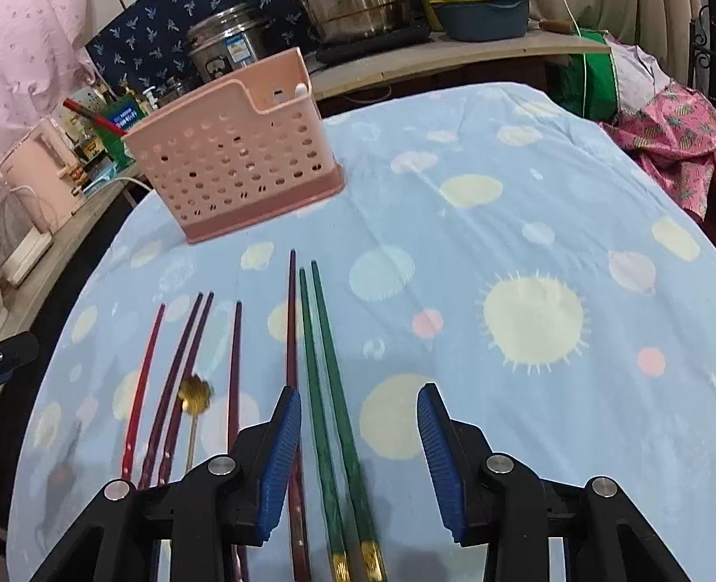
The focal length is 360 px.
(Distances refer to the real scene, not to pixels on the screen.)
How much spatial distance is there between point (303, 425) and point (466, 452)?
128 millimetres

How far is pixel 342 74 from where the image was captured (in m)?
0.651

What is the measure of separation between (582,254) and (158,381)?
324 mm

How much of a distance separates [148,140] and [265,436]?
1.026 ft

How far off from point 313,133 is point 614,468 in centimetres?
33.4

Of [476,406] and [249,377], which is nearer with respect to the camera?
[476,406]

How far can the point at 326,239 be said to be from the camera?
295 mm

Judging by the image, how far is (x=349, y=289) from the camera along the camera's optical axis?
0.248 meters

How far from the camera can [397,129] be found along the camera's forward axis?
16.32 inches

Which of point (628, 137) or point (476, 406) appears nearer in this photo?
point (476, 406)

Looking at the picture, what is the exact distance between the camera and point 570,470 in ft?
0.428

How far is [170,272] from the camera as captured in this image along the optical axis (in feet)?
1.129

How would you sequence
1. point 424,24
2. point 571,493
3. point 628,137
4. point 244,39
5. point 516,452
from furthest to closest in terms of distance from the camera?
point 244,39 → point 424,24 → point 628,137 → point 516,452 → point 571,493

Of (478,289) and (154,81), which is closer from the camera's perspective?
(478,289)

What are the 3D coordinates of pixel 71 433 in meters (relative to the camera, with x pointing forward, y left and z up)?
(0.236, 0.266, -0.128)

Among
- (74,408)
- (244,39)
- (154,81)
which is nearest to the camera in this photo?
(74,408)

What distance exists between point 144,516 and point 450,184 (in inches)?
12.14

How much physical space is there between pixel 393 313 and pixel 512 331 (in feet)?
0.241

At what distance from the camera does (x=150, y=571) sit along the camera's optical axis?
0.051m

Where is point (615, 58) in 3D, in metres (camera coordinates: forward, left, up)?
(0.574, -0.627, 0.581)

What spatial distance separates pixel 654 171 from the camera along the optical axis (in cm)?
55.5

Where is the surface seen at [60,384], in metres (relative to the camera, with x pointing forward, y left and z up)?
(0.288, 0.329, -0.099)

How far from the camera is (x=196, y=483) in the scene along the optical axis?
6.6 cm
